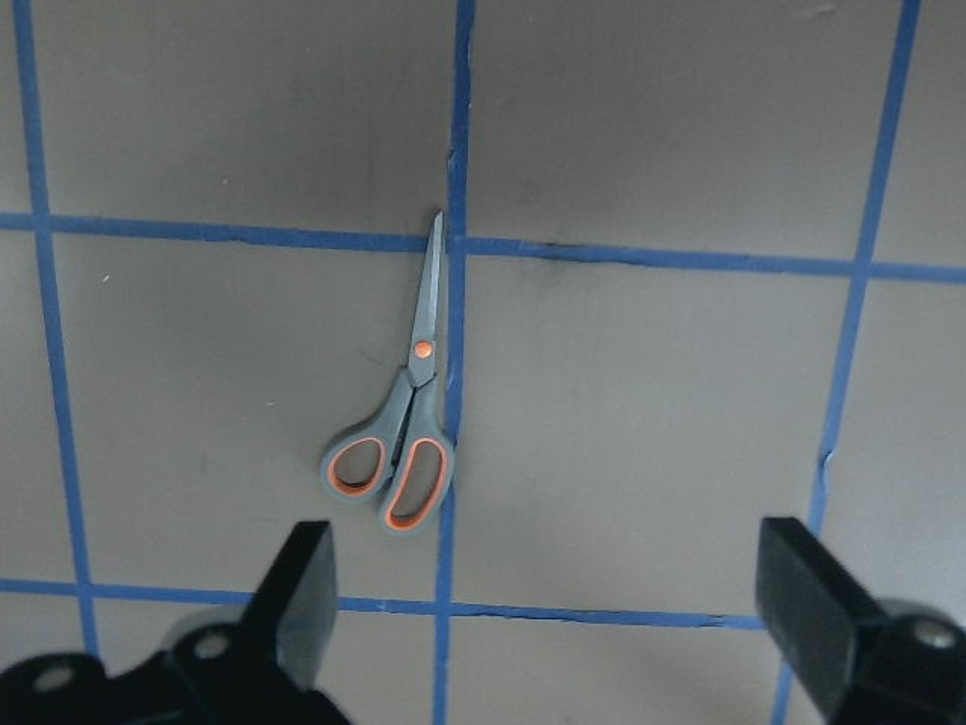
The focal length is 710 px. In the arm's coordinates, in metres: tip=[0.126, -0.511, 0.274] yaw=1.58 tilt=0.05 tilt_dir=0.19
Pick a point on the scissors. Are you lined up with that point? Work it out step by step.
Scissors: at (403, 431)
Going straight down, the gripper lands at: (520, 308)
Gap right in the picture: about -0.075 m
Gap up in the picture: about -0.077 m
Picture right, in the arm's axes = (cos(yaw), sin(yaw)) = (cos(1.58), sin(1.58)) = (-0.009, 1.000)
Picture up, in the arm's axes = (-sin(yaw), cos(yaw)) = (-1.000, -0.009)
Move = gap right * picture right + gap up * picture up = -0.075 * (-0.009, 1.000) + (-0.077) * (-1.000, -0.009) = (0.078, -0.074) m
Target = tip + move = (0.126, -0.511) + (0.078, -0.074) = (0.204, -0.585) m
Length of the move = sqrt(0.078^2 + (-0.074)^2) = 0.108 m
Lined up (within 0.02 m)? 0.108 >= 0.02, so no
